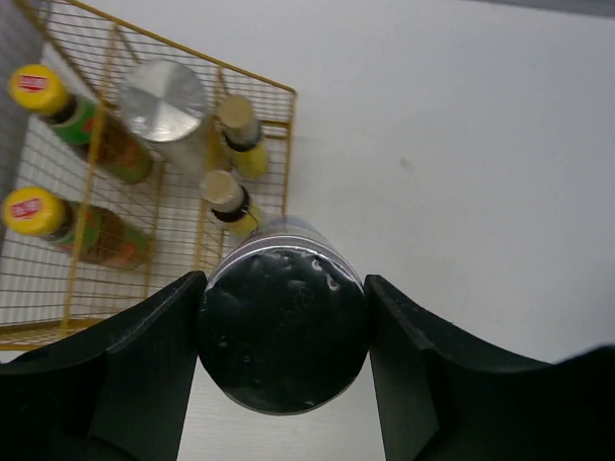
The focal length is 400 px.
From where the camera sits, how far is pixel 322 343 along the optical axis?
4.74 inches

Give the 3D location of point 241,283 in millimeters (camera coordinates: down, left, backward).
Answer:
(16, 20, -118)

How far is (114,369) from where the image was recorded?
7.5 centimetres

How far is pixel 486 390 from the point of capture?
5.2cm

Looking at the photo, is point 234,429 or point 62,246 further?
point 234,429

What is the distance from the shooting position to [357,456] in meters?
0.455

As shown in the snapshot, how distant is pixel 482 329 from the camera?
49.4 cm

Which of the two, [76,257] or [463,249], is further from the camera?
[463,249]

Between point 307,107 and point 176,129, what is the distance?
0.253m

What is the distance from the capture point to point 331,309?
0.392 feet

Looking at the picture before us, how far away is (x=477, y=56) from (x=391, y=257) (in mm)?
319

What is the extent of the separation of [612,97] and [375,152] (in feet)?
1.184

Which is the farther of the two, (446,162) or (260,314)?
(446,162)

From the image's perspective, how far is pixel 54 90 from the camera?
269 millimetres

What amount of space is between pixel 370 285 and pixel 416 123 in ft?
1.485

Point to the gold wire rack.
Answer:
(255,82)

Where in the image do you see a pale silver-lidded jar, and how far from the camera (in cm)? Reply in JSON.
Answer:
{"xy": [165, 104], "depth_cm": 31.3}

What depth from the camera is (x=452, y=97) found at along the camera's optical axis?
0.548 meters

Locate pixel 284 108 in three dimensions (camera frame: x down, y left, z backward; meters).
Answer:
(-0.160, 0.031, -0.524)
